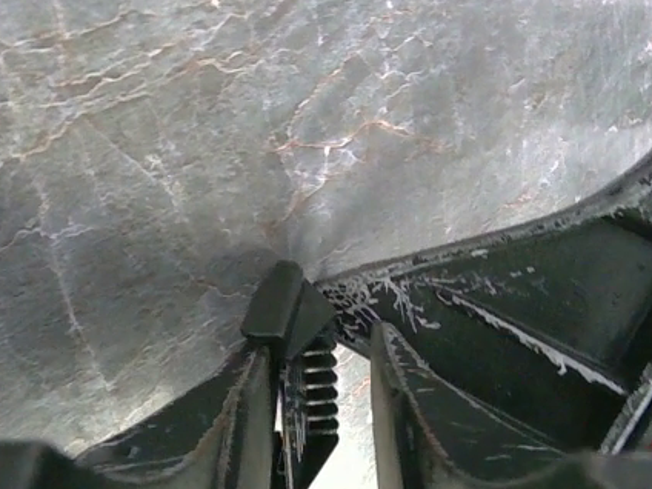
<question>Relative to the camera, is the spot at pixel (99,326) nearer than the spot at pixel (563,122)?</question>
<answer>yes</answer>
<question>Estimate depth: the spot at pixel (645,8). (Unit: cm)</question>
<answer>29.3cm</answer>
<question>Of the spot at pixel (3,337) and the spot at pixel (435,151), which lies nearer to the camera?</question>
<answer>the spot at pixel (3,337)</answer>
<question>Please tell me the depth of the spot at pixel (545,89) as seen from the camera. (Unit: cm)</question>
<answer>24.3cm</answer>
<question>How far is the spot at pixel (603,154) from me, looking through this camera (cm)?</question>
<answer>30.4cm</answer>
